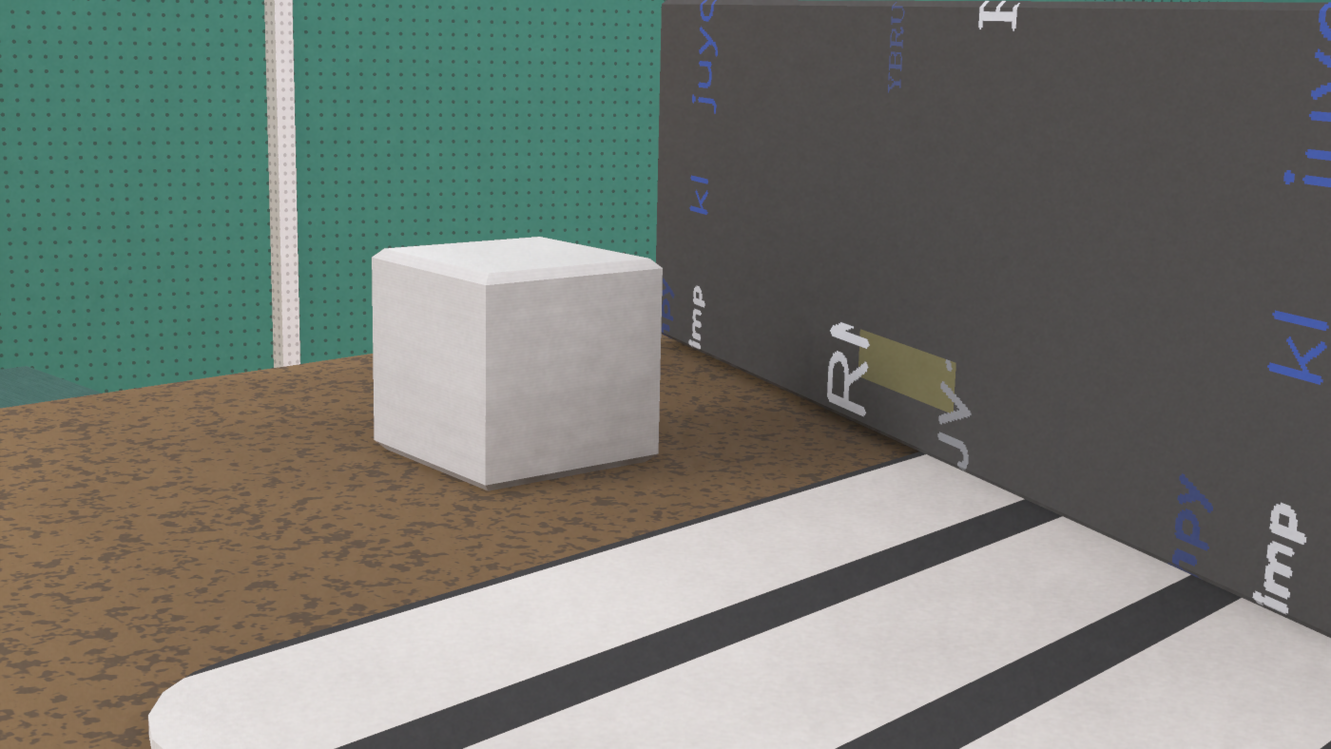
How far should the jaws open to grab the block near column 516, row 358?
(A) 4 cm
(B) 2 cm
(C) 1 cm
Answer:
A
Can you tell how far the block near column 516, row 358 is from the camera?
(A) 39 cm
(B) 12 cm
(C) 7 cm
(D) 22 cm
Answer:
D
